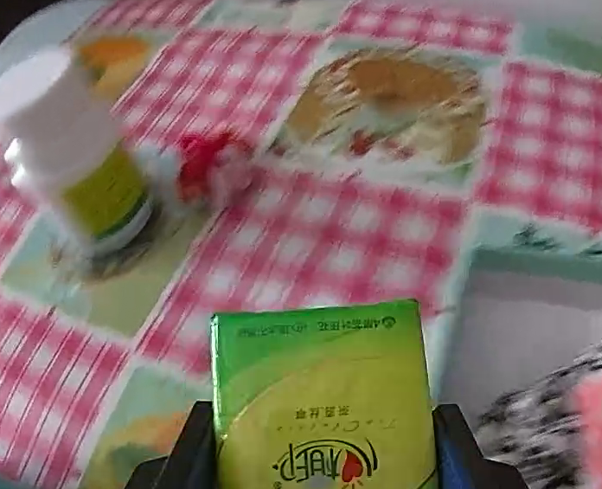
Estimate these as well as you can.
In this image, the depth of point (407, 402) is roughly 4.0 inches.
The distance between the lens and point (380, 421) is 3.9 inches.
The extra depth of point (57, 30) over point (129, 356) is 8.7 inches.
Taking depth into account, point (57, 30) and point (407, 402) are 19.6 inches apart.
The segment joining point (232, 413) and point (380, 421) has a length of 1.2 inches.
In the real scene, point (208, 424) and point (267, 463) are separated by 0.6 inches, point to point.
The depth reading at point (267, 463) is 3.8 inches.
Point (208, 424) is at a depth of 4.1 inches.
